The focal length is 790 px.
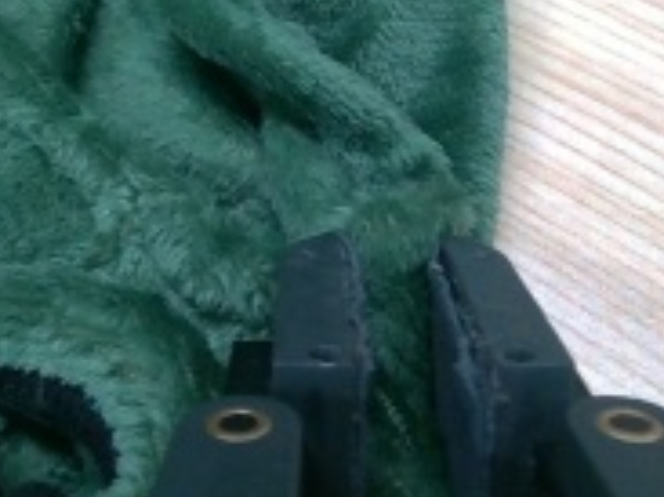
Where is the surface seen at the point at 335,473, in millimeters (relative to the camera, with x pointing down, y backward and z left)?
(21, -72, 0)

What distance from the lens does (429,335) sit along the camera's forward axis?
91 mm

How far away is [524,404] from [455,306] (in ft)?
0.050

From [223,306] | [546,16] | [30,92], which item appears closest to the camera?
[223,306]

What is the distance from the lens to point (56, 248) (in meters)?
0.096

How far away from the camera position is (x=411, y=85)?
0.352 ft

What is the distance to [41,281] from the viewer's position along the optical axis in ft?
0.283

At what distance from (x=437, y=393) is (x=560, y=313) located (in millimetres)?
39

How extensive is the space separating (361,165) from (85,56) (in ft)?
0.187

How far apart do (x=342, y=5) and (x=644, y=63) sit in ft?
0.194

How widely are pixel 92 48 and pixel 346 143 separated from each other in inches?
2.13

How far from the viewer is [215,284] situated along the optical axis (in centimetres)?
9.1

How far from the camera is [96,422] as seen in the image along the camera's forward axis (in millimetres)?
77

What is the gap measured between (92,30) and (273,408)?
89 millimetres

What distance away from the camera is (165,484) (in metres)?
0.060

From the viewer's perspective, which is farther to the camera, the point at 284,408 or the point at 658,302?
the point at 658,302

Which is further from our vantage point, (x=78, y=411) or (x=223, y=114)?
(x=223, y=114)

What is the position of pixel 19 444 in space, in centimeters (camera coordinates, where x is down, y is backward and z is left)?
(2.1, -8.5, 3.4)

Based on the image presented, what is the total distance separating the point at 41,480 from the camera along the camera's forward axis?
0.271 feet

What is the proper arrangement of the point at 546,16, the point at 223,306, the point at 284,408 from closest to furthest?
the point at 284,408 → the point at 223,306 → the point at 546,16

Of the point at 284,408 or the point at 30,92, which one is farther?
the point at 30,92

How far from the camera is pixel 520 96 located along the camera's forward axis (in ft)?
0.449

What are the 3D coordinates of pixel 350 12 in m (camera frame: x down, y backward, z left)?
(-0.032, -0.109, -0.002)
